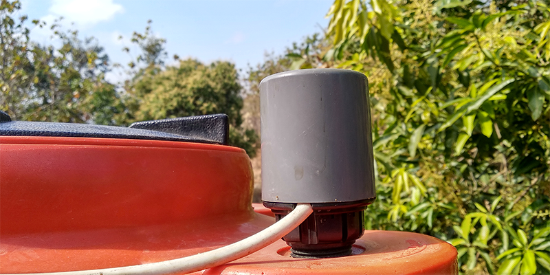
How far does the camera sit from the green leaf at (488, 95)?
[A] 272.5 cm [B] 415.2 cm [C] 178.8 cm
C
